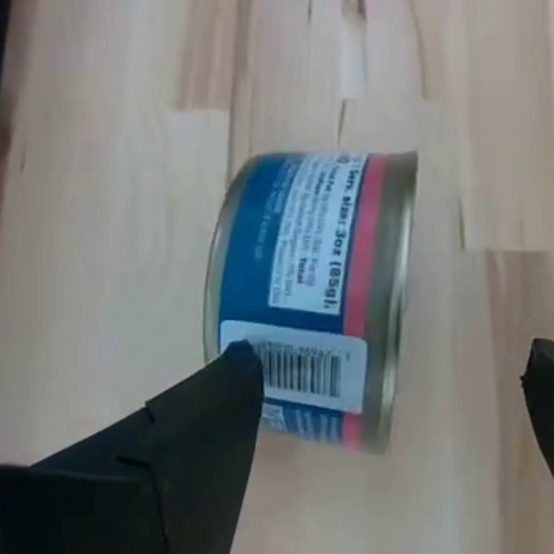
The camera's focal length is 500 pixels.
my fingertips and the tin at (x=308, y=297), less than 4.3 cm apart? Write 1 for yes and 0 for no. 1
